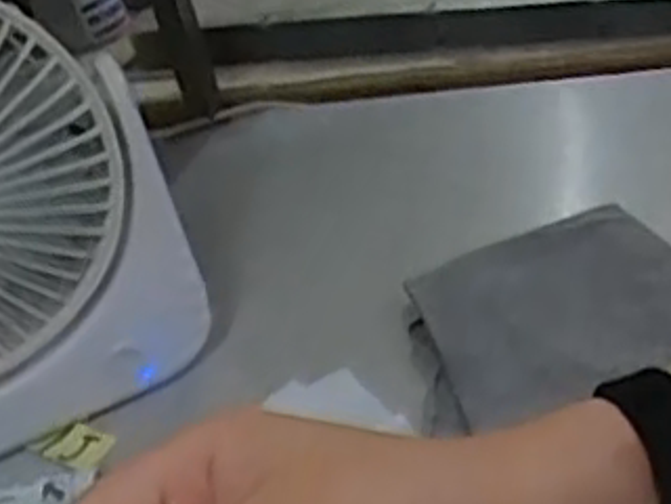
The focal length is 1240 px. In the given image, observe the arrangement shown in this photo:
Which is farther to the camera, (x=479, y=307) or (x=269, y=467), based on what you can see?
(x=479, y=307)

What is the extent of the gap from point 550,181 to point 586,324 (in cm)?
13.5

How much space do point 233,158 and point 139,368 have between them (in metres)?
0.203

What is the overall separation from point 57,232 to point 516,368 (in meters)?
0.188

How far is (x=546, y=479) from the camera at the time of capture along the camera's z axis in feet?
1.077

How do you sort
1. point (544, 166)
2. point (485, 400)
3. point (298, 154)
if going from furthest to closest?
1. point (298, 154)
2. point (544, 166)
3. point (485, 400)

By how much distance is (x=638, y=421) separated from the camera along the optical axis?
33.7 cm

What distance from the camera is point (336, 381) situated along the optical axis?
1.710 feet

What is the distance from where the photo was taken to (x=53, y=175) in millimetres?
493

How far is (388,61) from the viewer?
79.1 centimetres

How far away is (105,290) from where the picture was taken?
0.520 m

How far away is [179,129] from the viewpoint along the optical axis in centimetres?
76.6

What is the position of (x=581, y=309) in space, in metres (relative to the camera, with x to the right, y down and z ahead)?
(0.104, 0.024, 0.514)

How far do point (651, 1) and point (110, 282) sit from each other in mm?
386

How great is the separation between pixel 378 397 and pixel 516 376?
0.058 meters

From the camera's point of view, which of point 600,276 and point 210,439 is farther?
point 600,276

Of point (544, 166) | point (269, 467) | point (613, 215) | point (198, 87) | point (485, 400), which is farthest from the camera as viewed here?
point (198, 87)

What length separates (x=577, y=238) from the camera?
55.3 centimetres

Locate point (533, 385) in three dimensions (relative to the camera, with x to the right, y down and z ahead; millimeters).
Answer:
(78, 52, 481)

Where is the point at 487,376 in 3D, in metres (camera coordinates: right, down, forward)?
(0.061, 0.050, 0.492)

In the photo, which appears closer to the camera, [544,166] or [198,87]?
[544,166]

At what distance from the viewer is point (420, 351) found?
519 millimetres

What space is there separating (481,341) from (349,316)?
9.0 centimetres
